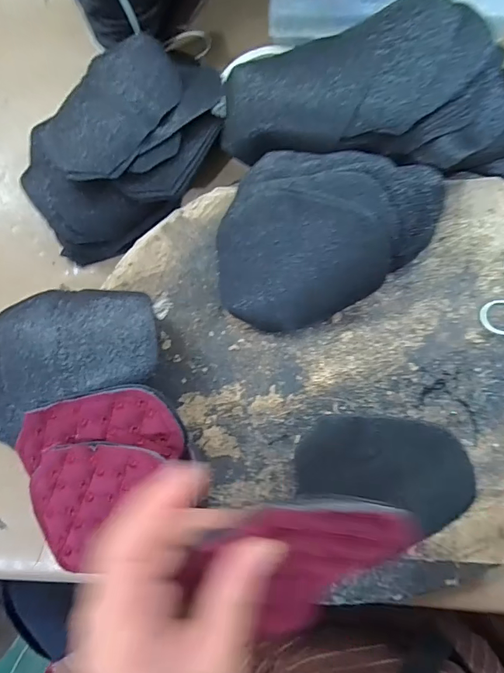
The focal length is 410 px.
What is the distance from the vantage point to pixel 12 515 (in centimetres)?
31.7

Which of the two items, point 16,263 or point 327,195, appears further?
point 16,263

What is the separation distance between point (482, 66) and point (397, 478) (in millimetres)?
255

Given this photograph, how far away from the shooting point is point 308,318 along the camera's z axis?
267 mm

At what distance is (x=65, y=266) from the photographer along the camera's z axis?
31.9 centimetres

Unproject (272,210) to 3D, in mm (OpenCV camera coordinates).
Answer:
(13, -78, 251)

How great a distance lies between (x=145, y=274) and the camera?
0.976 feet

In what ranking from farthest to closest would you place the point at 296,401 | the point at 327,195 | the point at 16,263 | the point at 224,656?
the point at 16,263
the point at 296,401
the point at 327,195
the point at 224,656

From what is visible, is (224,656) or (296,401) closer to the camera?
(224,656)

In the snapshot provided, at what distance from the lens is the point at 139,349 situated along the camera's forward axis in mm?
247

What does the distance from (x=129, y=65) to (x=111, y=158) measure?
0.065 metres

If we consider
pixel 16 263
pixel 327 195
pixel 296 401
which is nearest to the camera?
pixel 327 195

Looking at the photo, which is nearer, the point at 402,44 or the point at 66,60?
the point at 402,44

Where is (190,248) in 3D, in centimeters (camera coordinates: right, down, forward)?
(-4.5, -6.4, 29.5)

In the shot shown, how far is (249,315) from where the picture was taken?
0.893 feet

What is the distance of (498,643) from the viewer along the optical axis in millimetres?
337

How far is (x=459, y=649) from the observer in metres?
0.336

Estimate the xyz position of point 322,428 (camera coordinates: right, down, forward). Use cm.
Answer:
(4.6, 6.0, 26.7)

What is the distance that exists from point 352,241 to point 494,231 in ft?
0.356

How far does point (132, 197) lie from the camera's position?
0.285m

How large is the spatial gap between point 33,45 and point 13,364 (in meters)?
0.282

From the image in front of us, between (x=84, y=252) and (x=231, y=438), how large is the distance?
17.8cm

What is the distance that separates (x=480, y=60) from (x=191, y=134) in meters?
0.183
